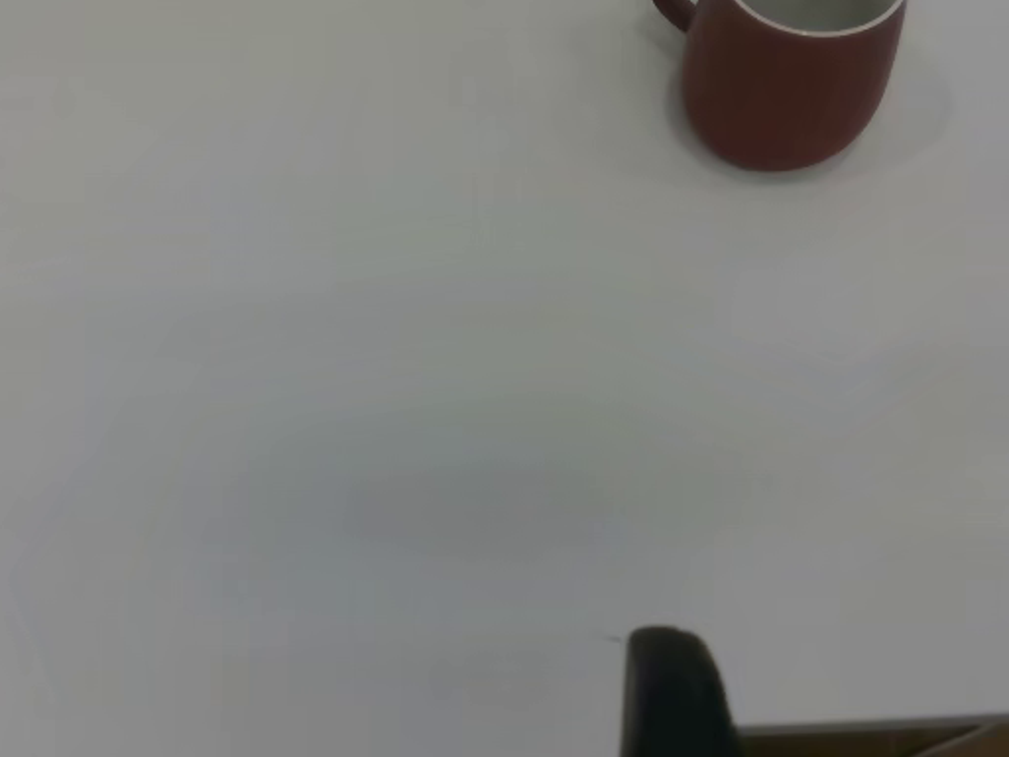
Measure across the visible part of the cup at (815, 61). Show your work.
Real size ≈ 9.2 cm
Endpoints: (683, 61), (893, 61)
Size in the image = 893 - 683 = 210 px
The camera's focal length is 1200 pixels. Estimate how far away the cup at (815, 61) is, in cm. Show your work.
Depth = focal length × real size / size in the image = 1200 × 9.2 / 210 = 52.6 cm
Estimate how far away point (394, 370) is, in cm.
53.1
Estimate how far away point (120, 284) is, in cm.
55.1
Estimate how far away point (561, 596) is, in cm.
48.5
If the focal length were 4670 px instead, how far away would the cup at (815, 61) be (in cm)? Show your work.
Depth = focal length × real size / size in the image = 4670 × 9.2 / 210 = 204.6 cm
